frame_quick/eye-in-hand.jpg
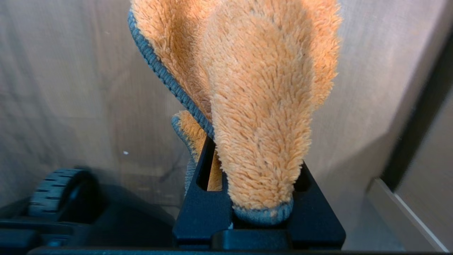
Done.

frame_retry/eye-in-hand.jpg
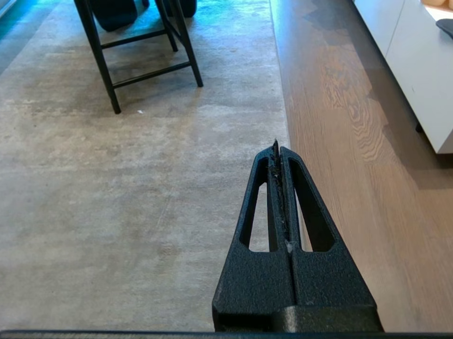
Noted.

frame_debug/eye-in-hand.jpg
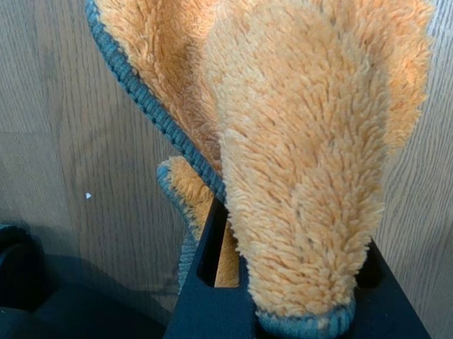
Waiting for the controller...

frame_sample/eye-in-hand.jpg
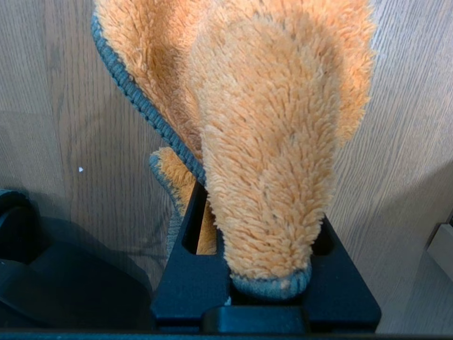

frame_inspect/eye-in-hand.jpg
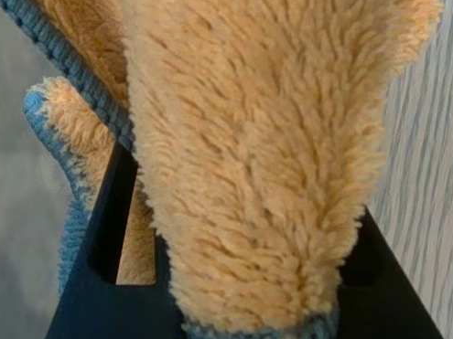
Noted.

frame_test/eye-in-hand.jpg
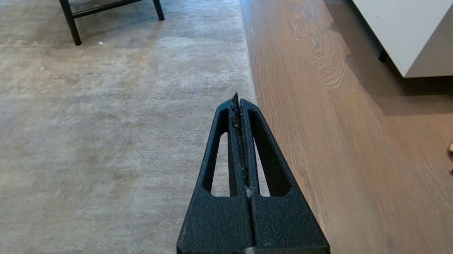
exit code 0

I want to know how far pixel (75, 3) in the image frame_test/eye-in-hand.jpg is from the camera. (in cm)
About 145.1 centimeters from the camera.
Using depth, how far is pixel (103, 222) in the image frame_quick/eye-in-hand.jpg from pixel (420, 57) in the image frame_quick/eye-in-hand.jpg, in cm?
69.9 centimeters or so.
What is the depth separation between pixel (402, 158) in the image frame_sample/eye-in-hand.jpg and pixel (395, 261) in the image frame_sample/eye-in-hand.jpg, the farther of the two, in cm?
Close to 9.0 centimeters.
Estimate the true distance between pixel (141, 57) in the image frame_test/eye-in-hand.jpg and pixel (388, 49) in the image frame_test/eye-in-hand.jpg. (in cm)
I get 95.2 centimeters.
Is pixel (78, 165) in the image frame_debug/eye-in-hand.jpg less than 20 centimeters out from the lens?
no
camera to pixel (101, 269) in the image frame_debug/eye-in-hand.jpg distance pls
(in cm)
It's about 53.0 centimeters away.
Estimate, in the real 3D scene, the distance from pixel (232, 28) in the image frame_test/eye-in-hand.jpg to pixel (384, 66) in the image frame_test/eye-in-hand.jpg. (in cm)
About 66.1 centimeters.
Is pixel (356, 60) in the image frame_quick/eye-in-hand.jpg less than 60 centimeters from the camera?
yes
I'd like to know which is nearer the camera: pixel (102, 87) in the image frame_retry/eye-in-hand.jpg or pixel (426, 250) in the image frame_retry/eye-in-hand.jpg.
That would be pixel (426, 250) in the image frame_retry/eye-in-hand.jpg.
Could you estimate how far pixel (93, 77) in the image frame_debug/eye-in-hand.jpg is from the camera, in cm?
It's roughly 42.7 centimeters from the lens.
